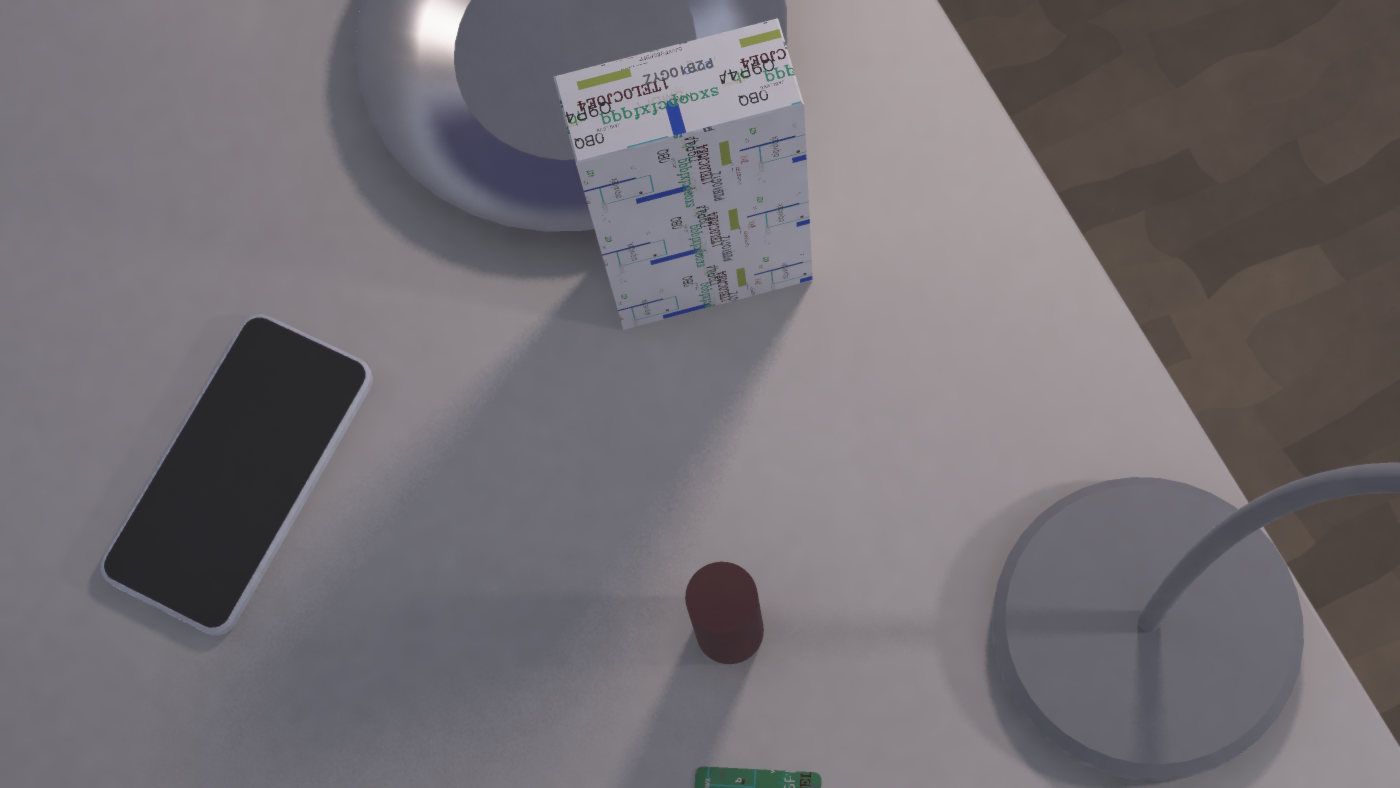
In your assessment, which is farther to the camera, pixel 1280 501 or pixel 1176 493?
pixel 1176 493

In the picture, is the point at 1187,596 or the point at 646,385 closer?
the point at 1187,596

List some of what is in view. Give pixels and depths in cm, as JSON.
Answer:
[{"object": "box", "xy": [694, 171], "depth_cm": 86.3}]

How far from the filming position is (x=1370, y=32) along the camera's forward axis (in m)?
1.856

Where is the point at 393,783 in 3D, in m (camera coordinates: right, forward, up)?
(-0.132, 0.940, -0.168)

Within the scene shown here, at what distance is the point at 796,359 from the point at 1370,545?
2.885ft

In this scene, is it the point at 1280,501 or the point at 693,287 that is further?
the point at 693,287

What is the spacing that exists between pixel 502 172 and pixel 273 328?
5.06 inches

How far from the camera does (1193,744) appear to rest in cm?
90.4

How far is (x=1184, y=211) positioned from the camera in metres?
1.814

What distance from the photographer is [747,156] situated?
2.828 ft

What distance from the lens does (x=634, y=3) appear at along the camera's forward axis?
1051 millimetres

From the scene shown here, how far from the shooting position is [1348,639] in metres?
1.689

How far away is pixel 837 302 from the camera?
998 mm

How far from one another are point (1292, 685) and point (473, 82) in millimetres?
467

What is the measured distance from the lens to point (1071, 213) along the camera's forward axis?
5.973 feet

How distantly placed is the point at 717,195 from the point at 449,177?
0.176 meters

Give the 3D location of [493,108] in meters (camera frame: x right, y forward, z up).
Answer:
(-0.098, 1.038, 0.136)
